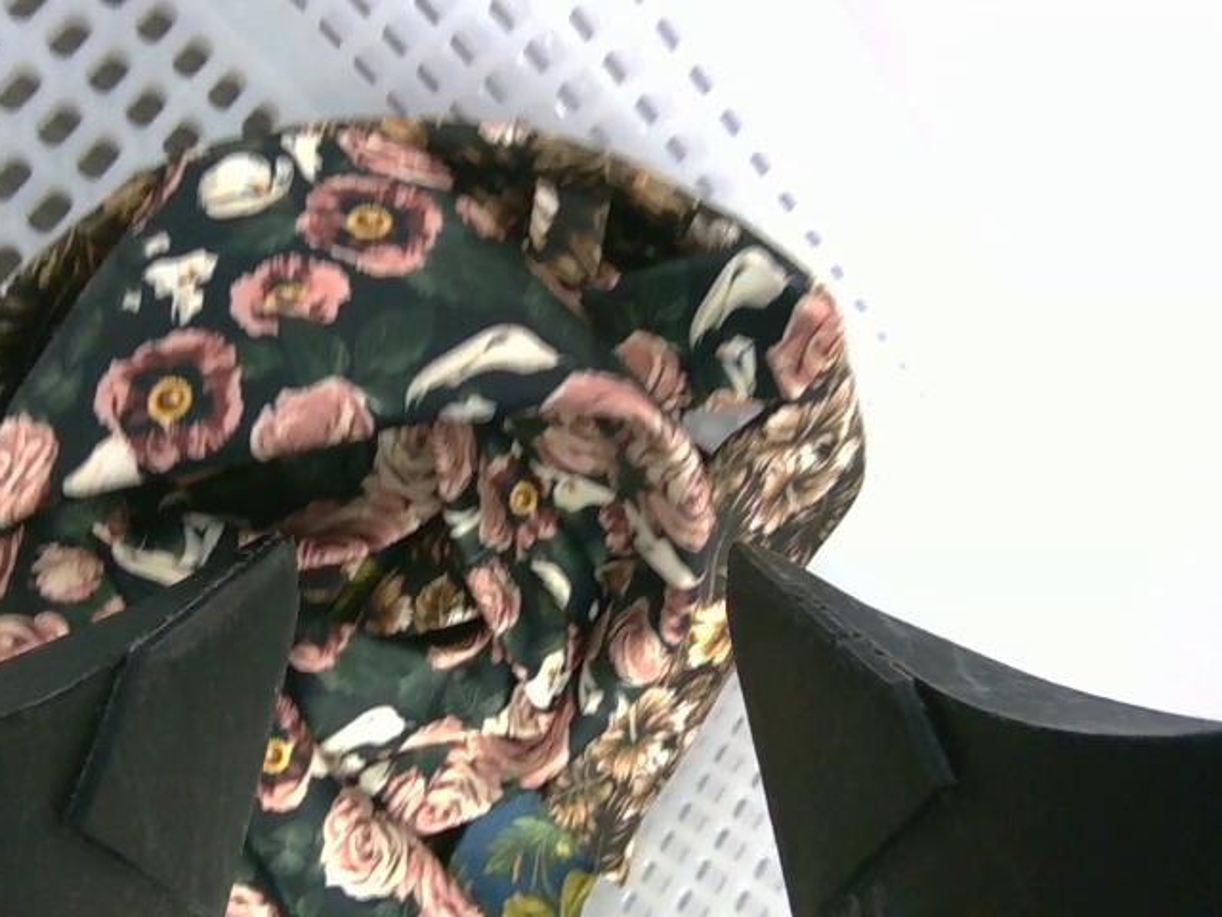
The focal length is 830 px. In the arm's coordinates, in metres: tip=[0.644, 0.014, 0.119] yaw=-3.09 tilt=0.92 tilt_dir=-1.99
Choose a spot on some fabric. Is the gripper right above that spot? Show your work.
Fabric: pixel (373, 335)
Spot straight below the gripper: (437, 537)
Gap right in the picture ≈ -0.020 m
Gap up in the picture ≈ 0.041 m
Picture right, in the arm's axes = (cos(yaw), sin(yaw)) = (cos(-3.09), sin(-3.09)) = (-0.999, -0.052)
Picture up, in the arm's axes = (-sin(yaw), cos(yaw)) = (0.052, -0.999)
Move = gap right × picture right + gap up × picture up = -0.020 × (-0.999, -0.052) + 0.041 × (0.052, -0.999) = (0.022, -0.040) m
New position = tip + move = (0.644, 0.014) + (0.022, -0.040) = (0.666, -0.026) m
Distance to move = √(0.022² + (-0.040)²) = 0.046 m
Lined up (within 0.02 m)? 0.046 ≥ 0.02, so no
